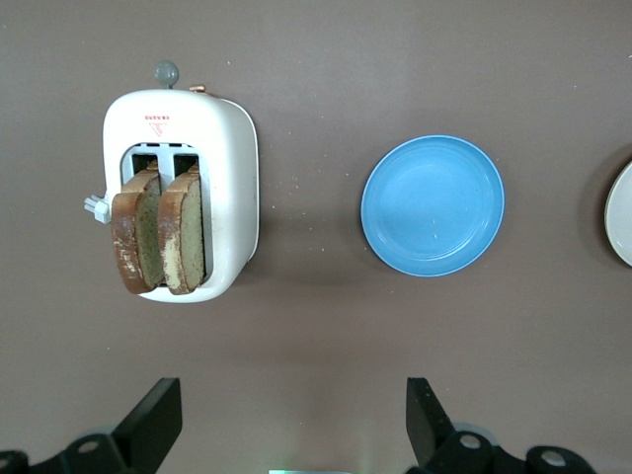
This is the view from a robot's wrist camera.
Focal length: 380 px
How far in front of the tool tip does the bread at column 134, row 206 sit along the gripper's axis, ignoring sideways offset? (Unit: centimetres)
17.2 centimetres or so.
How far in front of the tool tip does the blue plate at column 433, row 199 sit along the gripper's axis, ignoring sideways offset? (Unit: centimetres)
39.2 centimetres or so.
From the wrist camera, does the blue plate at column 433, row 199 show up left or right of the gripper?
For the blue plate at column 433, row 199, it's right.
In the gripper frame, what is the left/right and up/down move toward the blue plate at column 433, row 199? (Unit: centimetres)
You'd move 17.2 centimetres to the right and 8.7 centimetres up.
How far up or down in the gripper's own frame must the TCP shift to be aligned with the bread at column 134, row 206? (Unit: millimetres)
The up/down move of the end effector in its own frame that lines it up with the bread at column 134, row 206 is 77 millimetres up.
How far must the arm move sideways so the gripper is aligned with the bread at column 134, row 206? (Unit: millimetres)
I'd say 149 millimetres to the left.
